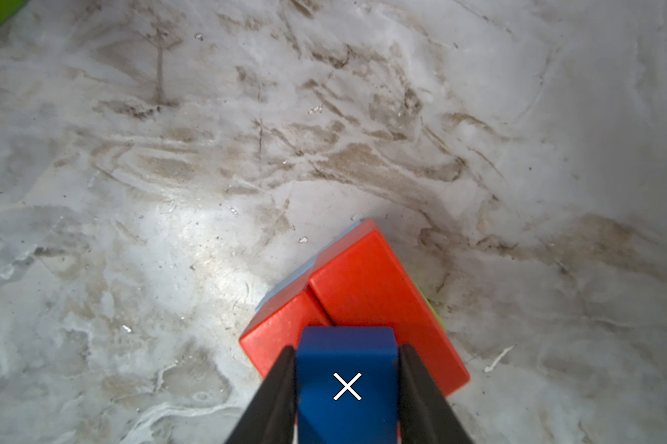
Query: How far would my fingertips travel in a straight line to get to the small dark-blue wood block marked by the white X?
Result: about 1.0 cm
